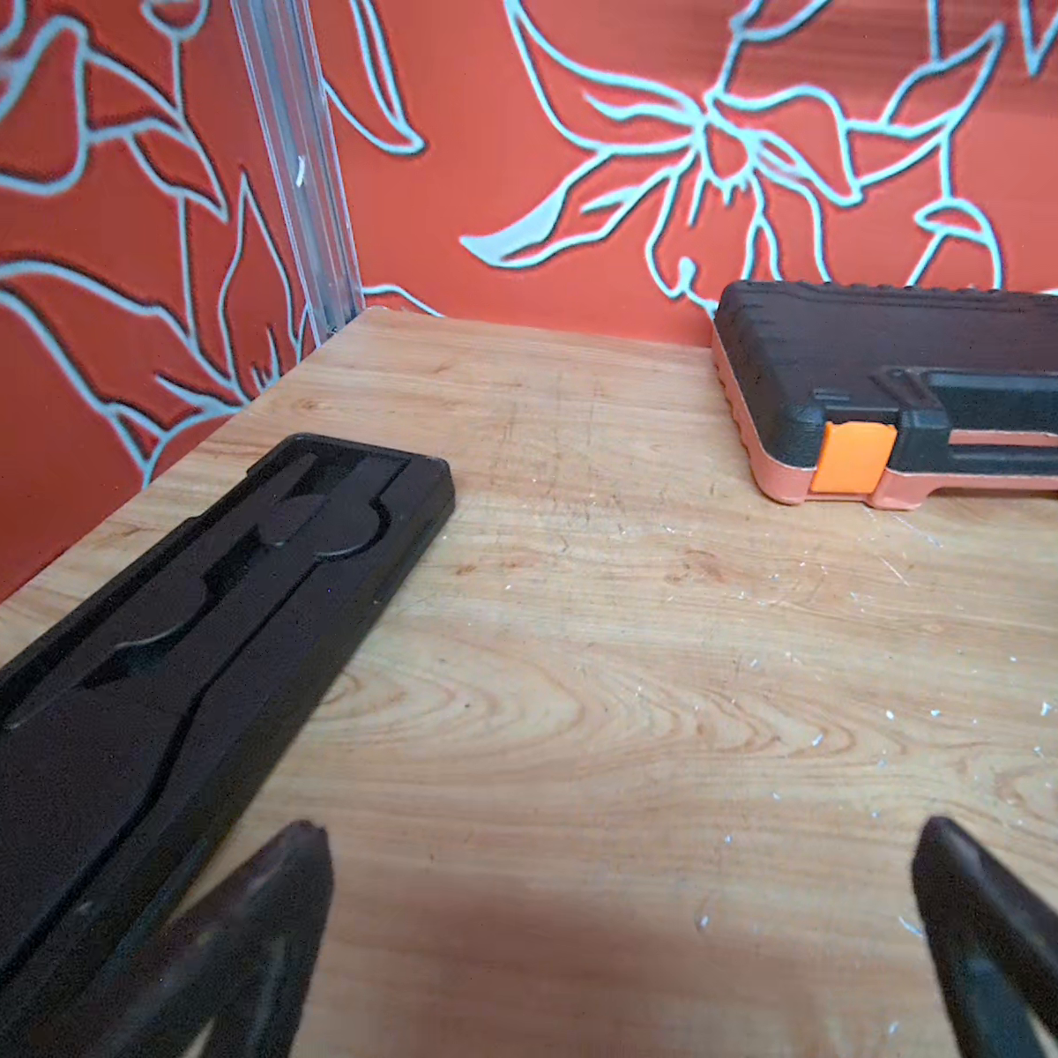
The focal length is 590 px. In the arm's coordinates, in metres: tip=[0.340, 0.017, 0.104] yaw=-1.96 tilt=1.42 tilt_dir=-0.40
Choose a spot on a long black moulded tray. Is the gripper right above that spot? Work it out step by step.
Long black moulded tray: pixel (129, 667)
Where the gripper would land: (600, 1047)
Offset right in the image ≈ -0.166 m
Offset up in the image ≈ 0.090 m
Image right, in the arm's axes = (cos(yaw), sin(yaw)) = (cos(-1.96), sin(-1.96)) = (-0.379, -0.925)
Image up, in the arm's axes = (-sin(yaw), cos(yaw)) = (0.925, -0.379)
Move = offset right · image right + offset up · image up = -0.166 · (-0.379, -0.925) + 0.090 · (0.925, -0.379) = (0.146, 0.119) m
Target = tip + move = (0.340, 0.017) + (0.146, 0.119) = (0.486, 0.136) m
Length of the move = √(0.146² + 0.119²) = 0.188 m
Lined up (within 0.02 m)? 0.188 ≥ 0.02, so no
